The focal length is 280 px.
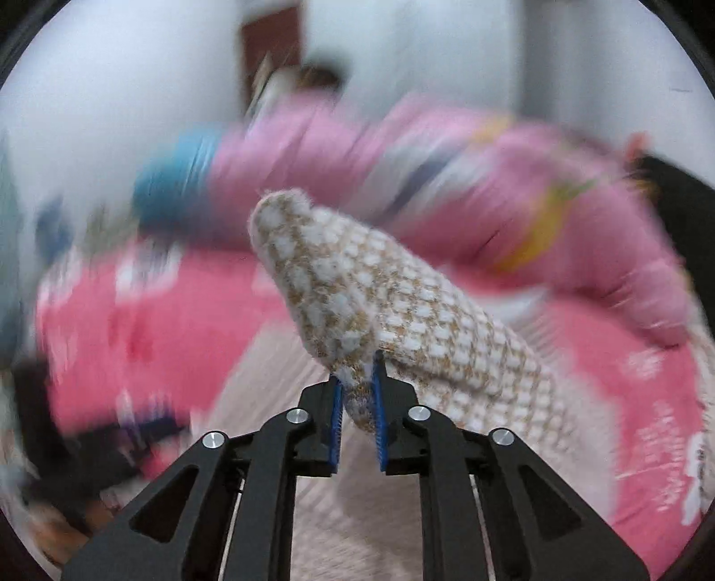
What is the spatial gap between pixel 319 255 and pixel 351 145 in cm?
37.5

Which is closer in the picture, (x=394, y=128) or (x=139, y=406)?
(x=139, y=406)

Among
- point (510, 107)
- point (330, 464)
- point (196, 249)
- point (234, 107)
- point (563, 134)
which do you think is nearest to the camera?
point (330, 464)

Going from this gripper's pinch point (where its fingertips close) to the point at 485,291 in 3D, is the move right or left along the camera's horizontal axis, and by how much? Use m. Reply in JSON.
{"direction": "right", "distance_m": 0.207}

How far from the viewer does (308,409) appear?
82mm

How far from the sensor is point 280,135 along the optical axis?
1.368ft

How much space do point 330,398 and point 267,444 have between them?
0.029 meters

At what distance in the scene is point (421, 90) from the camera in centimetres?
153.4

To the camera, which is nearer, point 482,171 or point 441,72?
point 482,171

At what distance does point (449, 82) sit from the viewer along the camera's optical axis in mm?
1424

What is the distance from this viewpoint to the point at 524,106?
130.8cm

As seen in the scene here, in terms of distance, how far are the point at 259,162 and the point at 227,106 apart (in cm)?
237.8

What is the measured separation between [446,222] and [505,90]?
1.802 meters

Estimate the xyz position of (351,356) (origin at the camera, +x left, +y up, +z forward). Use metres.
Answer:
(0.001, -0.023, 0.102)

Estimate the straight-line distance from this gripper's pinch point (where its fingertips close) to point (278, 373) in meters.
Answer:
0.169

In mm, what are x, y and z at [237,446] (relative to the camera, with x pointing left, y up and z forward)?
(34, -44, 66)

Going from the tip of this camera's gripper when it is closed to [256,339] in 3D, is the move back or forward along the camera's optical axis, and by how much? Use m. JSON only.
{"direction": "forward", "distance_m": 0.174}

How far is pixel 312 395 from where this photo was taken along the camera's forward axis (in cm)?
9.1

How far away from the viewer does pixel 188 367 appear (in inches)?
11.37

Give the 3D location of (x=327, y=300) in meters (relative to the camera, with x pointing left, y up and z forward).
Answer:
(0.009, -0.002, 0.099)

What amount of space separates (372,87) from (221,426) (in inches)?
83.56

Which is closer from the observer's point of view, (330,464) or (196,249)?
(330,464)

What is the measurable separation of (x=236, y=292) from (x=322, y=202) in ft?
0.734

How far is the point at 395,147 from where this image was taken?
0.401 meters

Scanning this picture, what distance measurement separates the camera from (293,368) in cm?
27.6

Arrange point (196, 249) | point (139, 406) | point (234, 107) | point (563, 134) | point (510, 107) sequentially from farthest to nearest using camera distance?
point (234, 107) > point (510, 107) > point (196, 249) > point (563, 134) > point (139, 406)

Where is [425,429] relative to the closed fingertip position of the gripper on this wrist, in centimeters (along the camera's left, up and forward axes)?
(-1.9, -0.1, -6.1)
